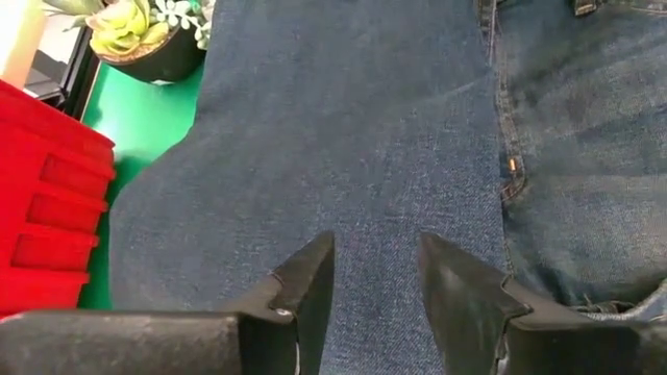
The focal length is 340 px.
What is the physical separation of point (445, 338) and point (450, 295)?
0.041 ft

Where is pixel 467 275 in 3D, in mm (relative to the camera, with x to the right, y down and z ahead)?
(29, 19, 74)

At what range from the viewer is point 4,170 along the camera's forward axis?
23.6 centimetres

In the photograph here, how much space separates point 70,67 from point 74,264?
0.26m

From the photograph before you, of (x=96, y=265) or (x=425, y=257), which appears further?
(x=96, y=265)

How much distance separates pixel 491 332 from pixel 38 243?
1.050ft

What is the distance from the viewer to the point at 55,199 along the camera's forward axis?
0.882 feet

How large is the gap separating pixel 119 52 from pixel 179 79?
63 mm

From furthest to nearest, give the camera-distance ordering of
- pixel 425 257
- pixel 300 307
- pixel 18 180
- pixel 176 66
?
pixel 176 66
pixel 18 180
pixel 425 257
pixel 300 307

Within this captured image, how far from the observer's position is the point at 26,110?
0.25 meters

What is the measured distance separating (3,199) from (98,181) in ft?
0.25

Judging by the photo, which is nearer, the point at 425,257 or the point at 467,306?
the point at 467,306

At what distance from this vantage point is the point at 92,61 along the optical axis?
1.342 ft

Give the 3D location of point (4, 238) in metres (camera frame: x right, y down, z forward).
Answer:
(-0.232, 0.033, 0.233)

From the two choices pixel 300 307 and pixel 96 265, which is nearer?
pixel 300 307

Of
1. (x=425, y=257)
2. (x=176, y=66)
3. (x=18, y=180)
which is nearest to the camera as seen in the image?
(x=425, y=257)

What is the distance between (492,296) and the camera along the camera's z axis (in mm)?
65

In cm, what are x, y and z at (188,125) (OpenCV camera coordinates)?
(-14.9, -6.6, 33.8)

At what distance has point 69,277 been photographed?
27.3 centimetres

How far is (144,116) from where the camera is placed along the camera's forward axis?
0.36m

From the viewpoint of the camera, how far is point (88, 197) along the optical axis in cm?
29.4

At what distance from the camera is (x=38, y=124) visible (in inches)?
10.28

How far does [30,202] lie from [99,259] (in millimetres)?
80
